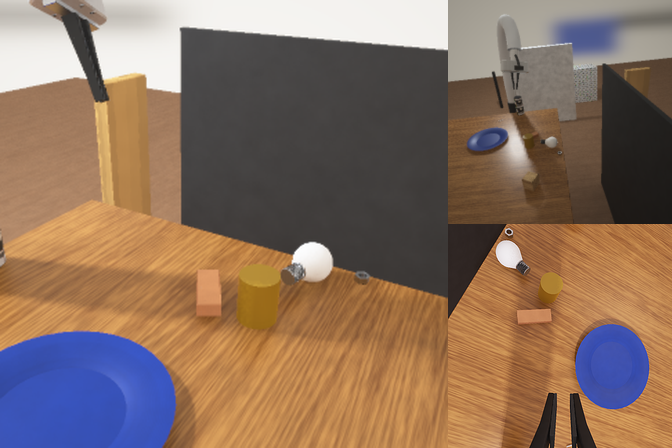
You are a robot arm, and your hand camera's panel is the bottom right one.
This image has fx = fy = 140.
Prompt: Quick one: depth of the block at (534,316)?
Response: 0.354 m

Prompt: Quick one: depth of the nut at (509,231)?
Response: 0.379 m

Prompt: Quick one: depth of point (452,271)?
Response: 0.772 m

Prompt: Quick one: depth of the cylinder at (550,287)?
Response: 0.326 m

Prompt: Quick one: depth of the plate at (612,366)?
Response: 0.408 m

